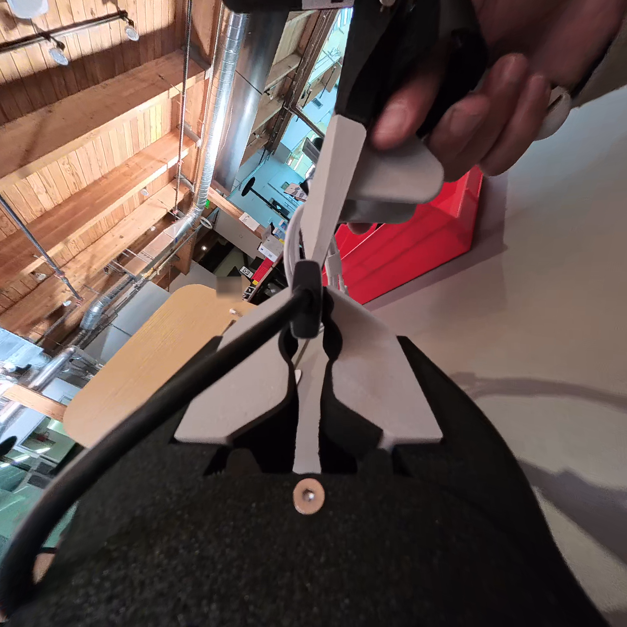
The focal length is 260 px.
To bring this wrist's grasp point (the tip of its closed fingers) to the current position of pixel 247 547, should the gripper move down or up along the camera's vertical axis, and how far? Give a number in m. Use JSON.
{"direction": "down", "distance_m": 0.048}

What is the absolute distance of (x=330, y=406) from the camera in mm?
71

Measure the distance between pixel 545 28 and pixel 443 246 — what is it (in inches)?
8.78

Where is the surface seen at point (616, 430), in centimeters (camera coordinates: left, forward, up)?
(-15.7, 13.6, -6.1)

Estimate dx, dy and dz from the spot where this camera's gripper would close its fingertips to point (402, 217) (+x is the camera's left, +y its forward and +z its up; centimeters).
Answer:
(-5.3, 0.9, 4.5)

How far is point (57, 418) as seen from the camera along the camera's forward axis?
3.772 meters

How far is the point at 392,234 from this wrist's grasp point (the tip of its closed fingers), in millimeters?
242

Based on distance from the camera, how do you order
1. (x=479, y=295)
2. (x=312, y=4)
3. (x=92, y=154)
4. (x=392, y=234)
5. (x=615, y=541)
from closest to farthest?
1. (x=615, y=541)
2. (x=312, y=4)
3. (x=479, y=295)
4. (x=392, y=234)
5. (x=92, y=154)

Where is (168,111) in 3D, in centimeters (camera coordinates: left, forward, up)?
(231.0, 418.6, 321.4)

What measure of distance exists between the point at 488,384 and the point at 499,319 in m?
0.064

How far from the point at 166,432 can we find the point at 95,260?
6.004 metres

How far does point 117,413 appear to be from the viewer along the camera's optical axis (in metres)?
0.432

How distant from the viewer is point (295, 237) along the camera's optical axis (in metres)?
0.145

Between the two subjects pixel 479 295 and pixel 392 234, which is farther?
pixel 392 234

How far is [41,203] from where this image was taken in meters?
3.296

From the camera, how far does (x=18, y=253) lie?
3.191 m

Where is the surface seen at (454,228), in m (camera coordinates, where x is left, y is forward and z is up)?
(-0.166, 0.309, 0.100)

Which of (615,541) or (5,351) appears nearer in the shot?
(615,541)

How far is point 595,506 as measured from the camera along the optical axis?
12.7 cm

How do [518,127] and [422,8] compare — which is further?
[518,127]

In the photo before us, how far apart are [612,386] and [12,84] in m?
4.068

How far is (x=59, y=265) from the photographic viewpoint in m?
4.272

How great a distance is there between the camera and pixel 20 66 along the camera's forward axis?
7.420 ft

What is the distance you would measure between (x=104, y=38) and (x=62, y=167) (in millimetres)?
1480

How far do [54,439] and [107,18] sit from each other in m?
6.007

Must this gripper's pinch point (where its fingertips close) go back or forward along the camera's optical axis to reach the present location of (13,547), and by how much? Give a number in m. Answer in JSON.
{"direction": "back", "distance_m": 0.101}

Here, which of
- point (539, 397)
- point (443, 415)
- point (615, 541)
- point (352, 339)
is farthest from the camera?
point (539, 397)
